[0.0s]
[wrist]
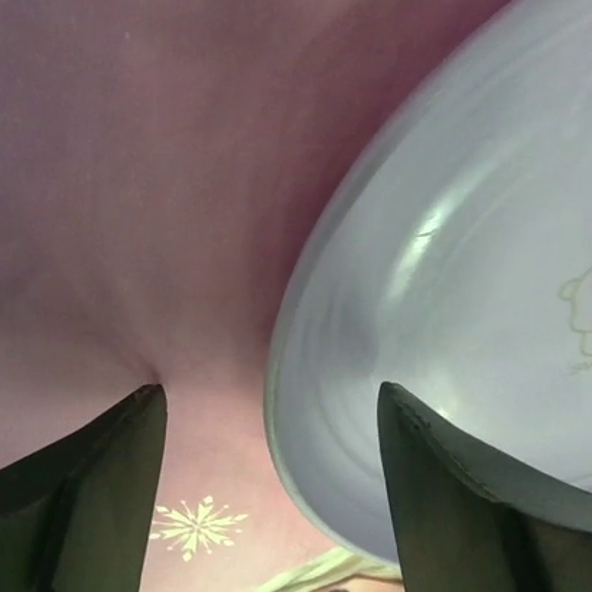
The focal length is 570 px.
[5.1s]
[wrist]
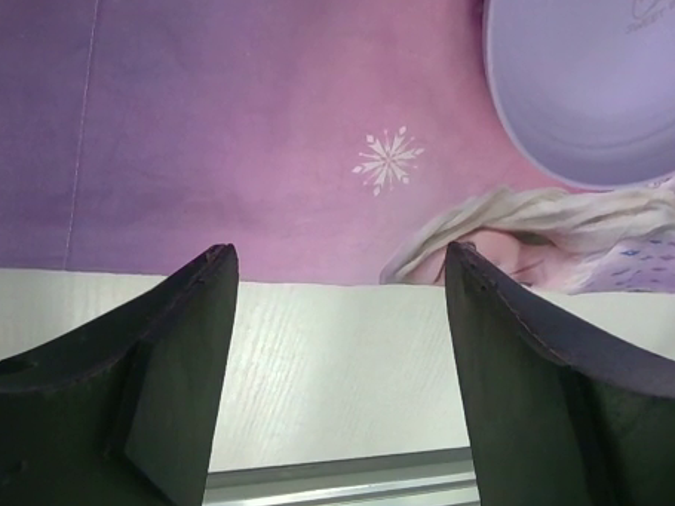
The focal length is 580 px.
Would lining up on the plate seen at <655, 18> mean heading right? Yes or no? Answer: Yes
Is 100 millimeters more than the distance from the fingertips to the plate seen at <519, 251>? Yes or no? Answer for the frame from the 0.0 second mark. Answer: Yes
